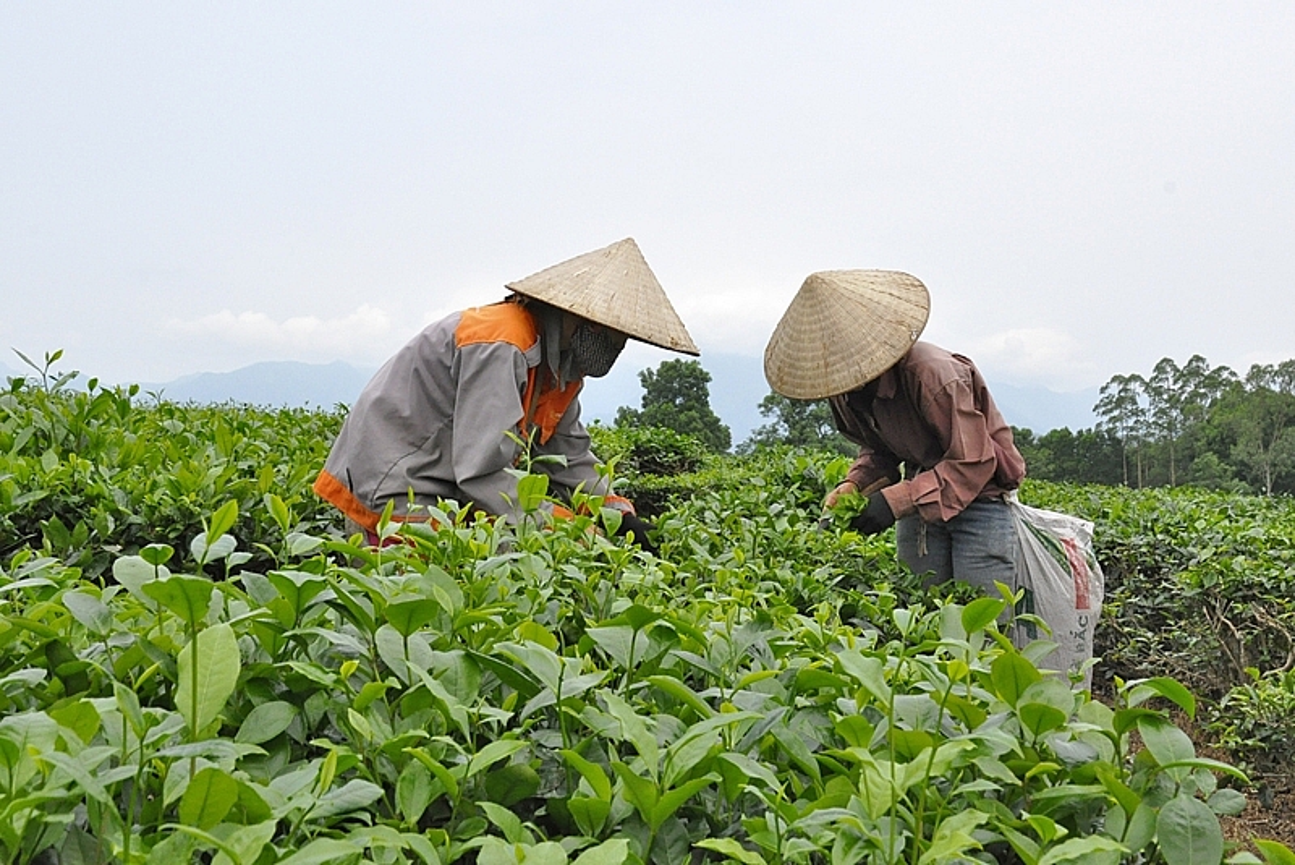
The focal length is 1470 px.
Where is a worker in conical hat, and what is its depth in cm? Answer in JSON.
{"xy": [499, 394], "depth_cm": 297.2}
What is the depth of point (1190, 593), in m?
4.28
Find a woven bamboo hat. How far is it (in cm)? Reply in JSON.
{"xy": [612, 295], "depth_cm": 316.7}
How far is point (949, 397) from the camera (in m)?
3.25
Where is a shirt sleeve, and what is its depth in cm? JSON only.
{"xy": [488, 423], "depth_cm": 295.7}
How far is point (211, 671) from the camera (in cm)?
159.9
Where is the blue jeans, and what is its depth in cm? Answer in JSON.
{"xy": [962, 546], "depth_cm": 343.1}
